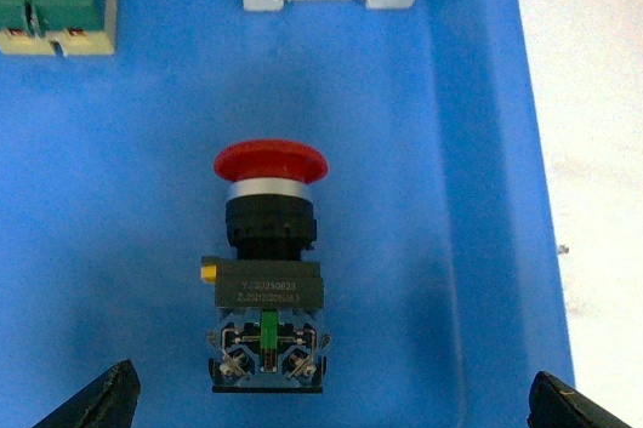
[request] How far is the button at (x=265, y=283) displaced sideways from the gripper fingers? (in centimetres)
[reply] Maybe 1.4 cm left.
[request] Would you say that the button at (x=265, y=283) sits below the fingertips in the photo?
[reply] No.
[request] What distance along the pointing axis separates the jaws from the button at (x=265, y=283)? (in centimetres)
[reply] Estimated 4.3 cm.
